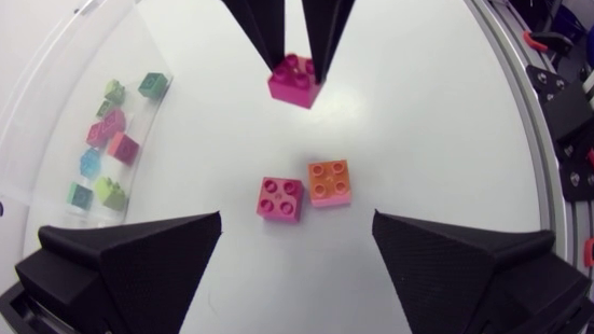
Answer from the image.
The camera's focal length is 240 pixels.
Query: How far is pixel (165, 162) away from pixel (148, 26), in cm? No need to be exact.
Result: ~40 centimeters
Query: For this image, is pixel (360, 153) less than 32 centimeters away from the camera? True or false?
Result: true
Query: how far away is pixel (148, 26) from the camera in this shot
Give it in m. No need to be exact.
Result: ~0.41 meters
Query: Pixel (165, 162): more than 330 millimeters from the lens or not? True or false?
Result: false
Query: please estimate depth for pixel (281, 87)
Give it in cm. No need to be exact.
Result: ~16 centimeters
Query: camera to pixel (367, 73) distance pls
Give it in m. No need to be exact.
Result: ~0.25 meters
